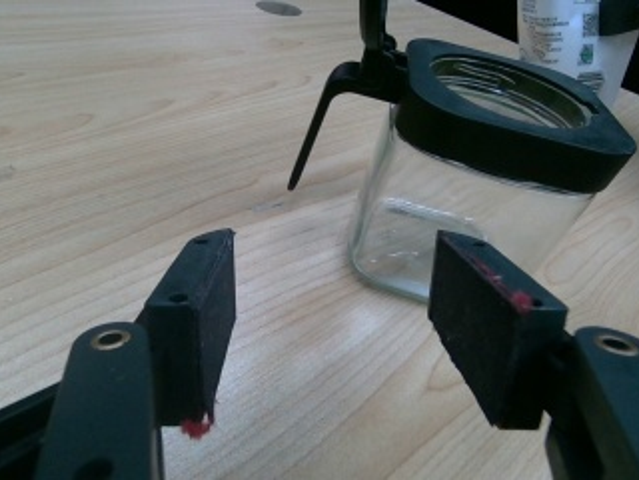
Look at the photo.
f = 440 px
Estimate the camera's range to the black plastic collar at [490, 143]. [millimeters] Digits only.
131

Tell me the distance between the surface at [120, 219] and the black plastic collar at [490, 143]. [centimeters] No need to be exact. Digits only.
15

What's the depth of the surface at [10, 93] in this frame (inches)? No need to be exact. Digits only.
9

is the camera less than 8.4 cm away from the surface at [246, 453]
Nope

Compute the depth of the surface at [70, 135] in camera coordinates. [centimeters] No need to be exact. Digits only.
22

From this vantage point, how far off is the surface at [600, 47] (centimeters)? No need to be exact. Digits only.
30

